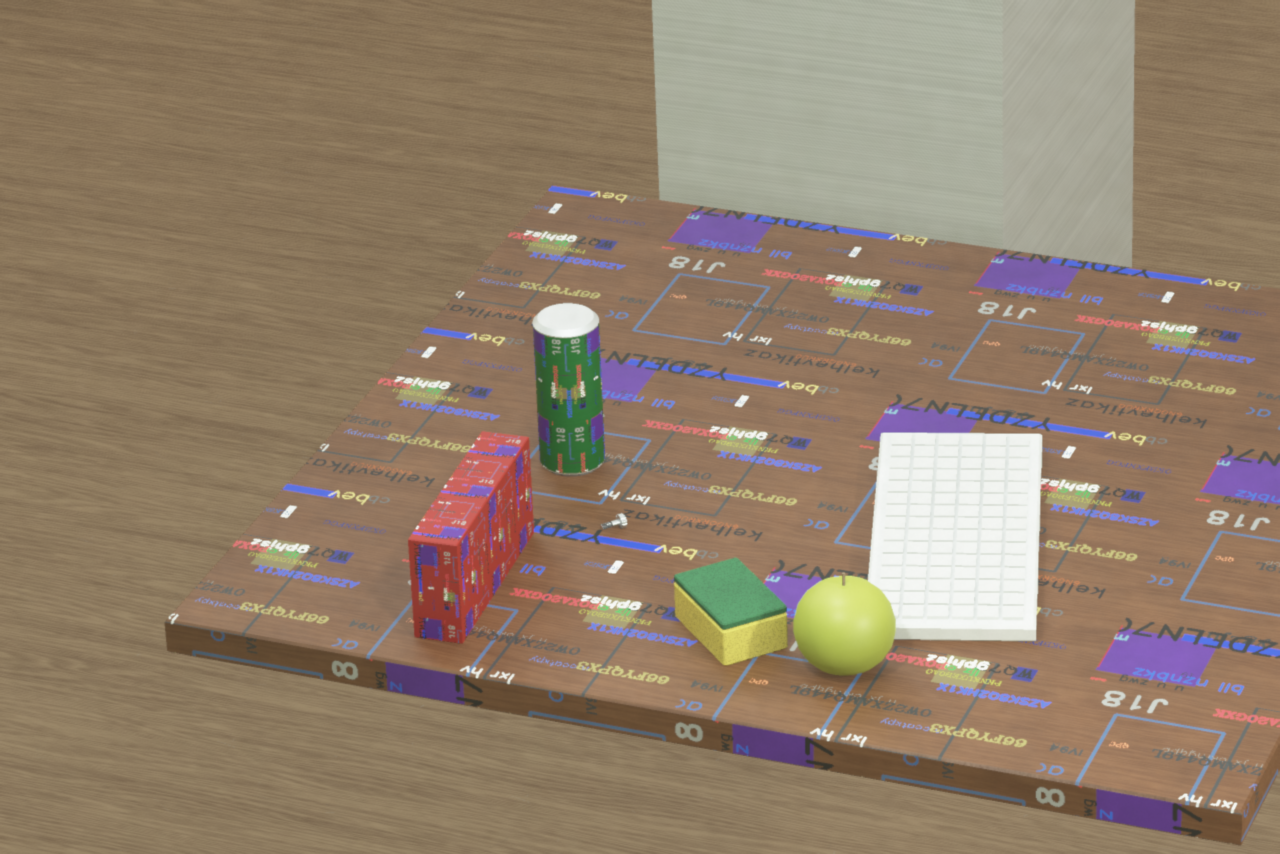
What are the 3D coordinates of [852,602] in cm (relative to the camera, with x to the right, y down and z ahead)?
(15.8, 13.1, 386.5)

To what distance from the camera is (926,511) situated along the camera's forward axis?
4.08 meters

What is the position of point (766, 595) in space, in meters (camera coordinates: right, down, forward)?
(0.096, 0.128, 3.934)

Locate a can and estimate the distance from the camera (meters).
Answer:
[569, 389], 4.138 meters

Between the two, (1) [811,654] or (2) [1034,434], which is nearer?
(1) [811,654]

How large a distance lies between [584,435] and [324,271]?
243.2 cm

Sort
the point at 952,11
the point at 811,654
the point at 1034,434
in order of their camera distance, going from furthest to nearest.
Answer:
the point at 952,11
the point at 1034,434
the point at 811,654

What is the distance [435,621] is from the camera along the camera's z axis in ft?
12.99

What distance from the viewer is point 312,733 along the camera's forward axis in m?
5.61

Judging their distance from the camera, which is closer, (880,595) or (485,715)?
(880,595)

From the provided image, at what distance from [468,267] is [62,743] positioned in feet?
3.82

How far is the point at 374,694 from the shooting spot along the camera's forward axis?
5.67 meters

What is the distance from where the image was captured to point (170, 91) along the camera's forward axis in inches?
277.24

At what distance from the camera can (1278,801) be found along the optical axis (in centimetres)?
542.2

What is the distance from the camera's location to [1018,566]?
400.1 cm

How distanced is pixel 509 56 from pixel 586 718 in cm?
328.4

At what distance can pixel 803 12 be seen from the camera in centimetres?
541.7

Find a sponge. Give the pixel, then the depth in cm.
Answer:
[730,611], 391.6 cm

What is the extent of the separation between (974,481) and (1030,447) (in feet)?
0.24
